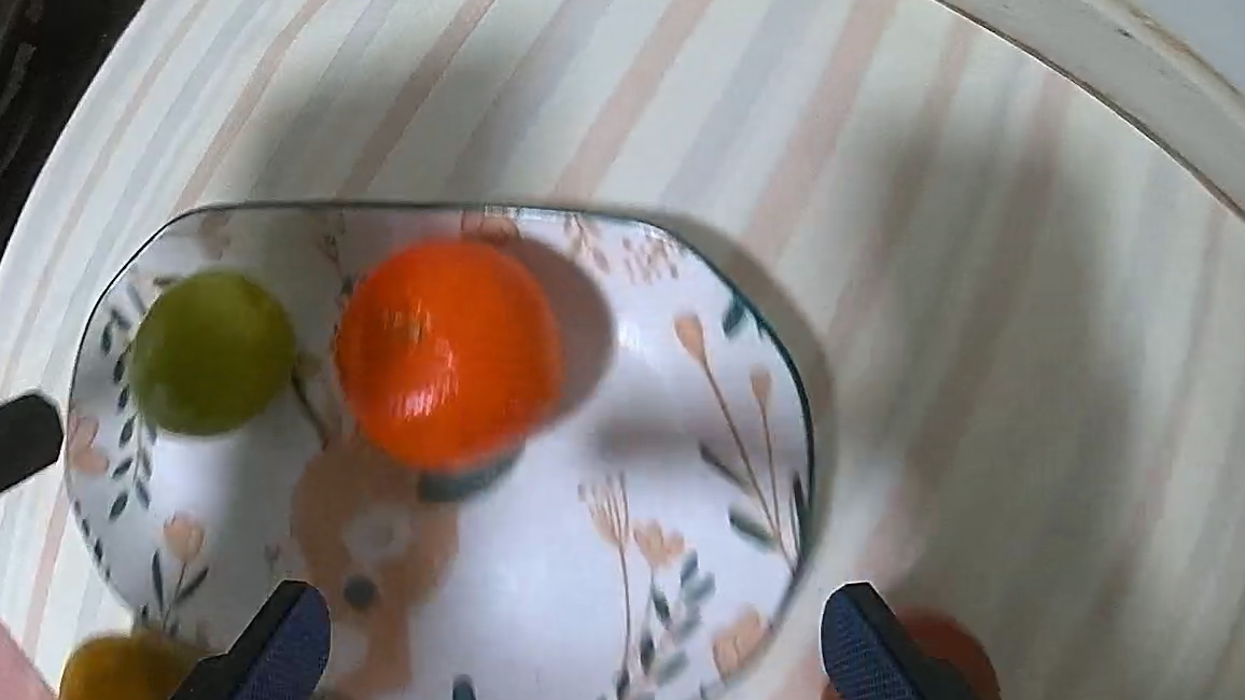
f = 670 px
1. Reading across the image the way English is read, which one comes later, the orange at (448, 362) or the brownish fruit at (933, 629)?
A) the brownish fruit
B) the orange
A
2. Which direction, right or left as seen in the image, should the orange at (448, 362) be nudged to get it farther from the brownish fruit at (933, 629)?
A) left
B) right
A
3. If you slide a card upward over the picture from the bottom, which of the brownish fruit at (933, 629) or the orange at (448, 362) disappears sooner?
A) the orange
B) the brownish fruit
B
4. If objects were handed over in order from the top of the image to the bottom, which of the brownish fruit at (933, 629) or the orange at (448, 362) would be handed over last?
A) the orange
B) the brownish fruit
B
